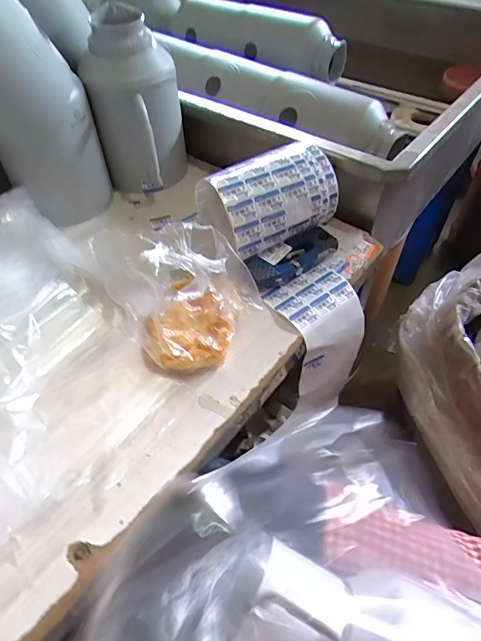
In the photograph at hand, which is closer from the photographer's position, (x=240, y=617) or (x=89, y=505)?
(x=240, y=617)

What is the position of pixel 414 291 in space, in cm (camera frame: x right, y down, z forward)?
(62.9, -10.6, 153.1)

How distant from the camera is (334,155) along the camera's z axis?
55.5cm

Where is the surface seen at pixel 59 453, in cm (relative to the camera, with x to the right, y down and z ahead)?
(-16.6, 12.2, 38.9)

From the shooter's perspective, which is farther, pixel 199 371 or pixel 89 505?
pixel 199 371

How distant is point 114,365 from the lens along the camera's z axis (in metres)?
0.448

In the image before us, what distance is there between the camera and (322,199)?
519mm

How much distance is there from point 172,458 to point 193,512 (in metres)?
0.113

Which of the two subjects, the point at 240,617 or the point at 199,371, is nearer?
the point at 240,617

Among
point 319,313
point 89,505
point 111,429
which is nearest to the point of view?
point 89,505

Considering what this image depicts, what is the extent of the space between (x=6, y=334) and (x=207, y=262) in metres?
0.229

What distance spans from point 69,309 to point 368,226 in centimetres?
41.7

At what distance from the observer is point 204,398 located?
433 millimetres

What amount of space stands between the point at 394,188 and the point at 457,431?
0.341 metres

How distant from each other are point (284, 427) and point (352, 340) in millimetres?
220

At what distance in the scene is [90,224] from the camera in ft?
2.043

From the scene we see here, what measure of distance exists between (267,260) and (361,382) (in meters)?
0.796

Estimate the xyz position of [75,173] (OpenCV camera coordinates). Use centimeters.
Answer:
(-22.2, -19.8, 57.1)

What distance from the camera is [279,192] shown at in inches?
19.34

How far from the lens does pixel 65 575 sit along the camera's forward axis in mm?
330

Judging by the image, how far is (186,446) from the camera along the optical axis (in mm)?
401

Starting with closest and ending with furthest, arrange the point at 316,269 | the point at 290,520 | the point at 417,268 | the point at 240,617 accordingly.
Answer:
the point at 240,617 → the point at 290,520 → the point at 316,269 → the point at 417,268

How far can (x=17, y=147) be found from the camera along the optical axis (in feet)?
1.736
